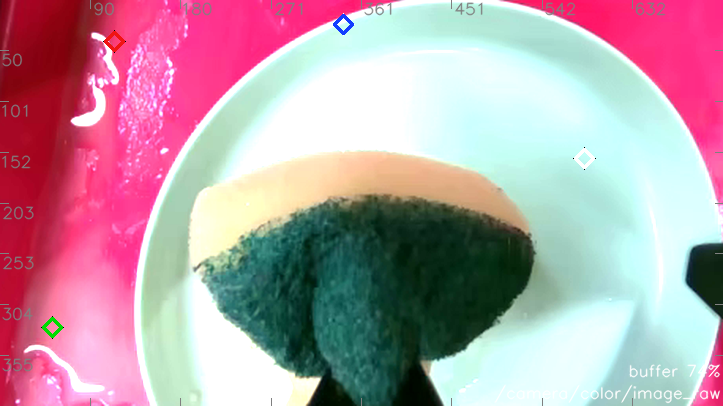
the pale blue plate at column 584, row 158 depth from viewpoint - 17.4 centimeters
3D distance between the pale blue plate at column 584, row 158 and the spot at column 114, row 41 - 15.5 centimeters
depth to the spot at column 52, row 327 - 16.4 centimeters
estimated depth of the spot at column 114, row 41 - 15.4 centimeters
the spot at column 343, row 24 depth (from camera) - 15.1 centimeters
